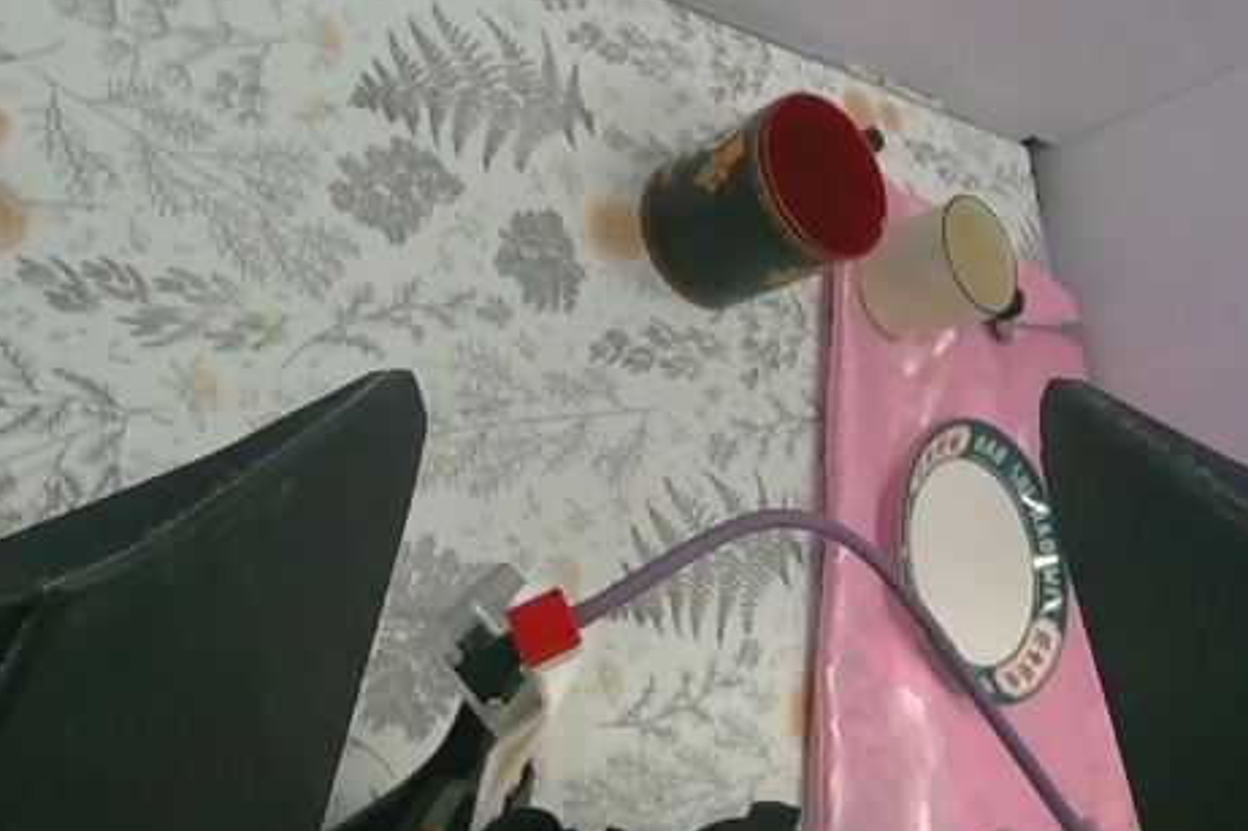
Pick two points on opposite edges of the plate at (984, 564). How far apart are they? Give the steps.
Physical size ≈ 19.8 cm
Edge pixels: (950, 422), (1015, 699)
Size in pixels = sqrt((1015 - 950)^2 + (699 - 422)^2) = 285 px
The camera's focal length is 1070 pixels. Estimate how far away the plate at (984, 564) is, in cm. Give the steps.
Depth = focal length * physical size / size in pixels = 1070 * 19.8 / 285 = 74.3 cm
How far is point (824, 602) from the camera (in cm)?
65.6
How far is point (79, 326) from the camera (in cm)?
43.0
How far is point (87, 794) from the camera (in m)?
0.075
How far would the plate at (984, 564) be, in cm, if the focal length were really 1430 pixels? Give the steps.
Depth = focal length * physical size / size in pixels = 1430 * 19.8 / 285 = 99.3 cm
